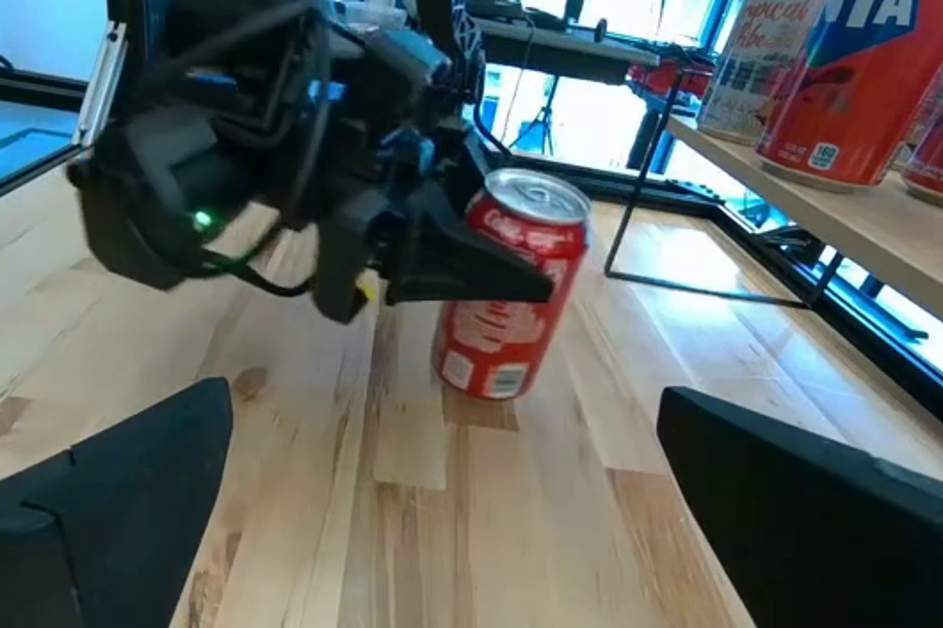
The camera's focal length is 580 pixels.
Question: What is the full left/right, up/down, forward/back move of the jaws toward the red Coca-Cola can at (529, 210)?
Answer: Right: 5.1 centimetres, up: 0.1 centimetres and forward: 18.7 centimetres

Question: What move in the plane normal to the approach direction makes the tool tip face the red cola can at (933, 175) head-on?
Answer: Right: 29.1 centimetres and up: 1.2 centimetres

Question: The red cola can at (933, 175): how far in front of the fingers, along the direction the hand points?
Answer: 23.7 centimetres

